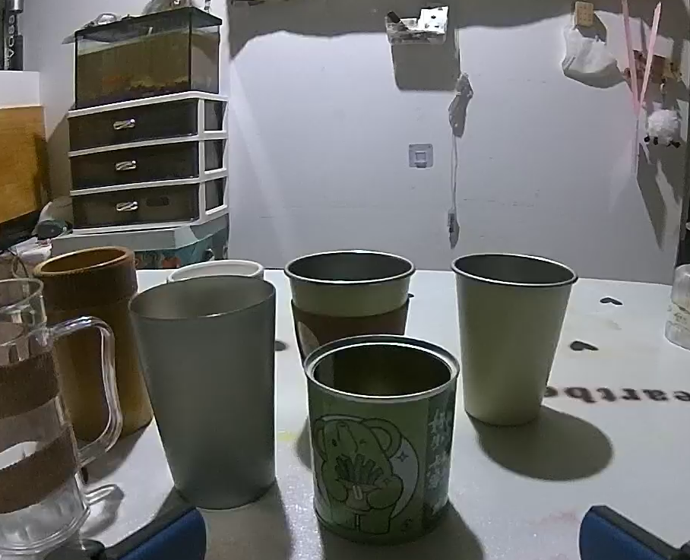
measured depth of pixel 321,69:
125 cm.
farther object (pixel 411,257 | pixel 1,378):
Pixel 411,257.
depth of pixel 102,517:
27 cm.
viewer distance to pixel 260,103:
129 cm.
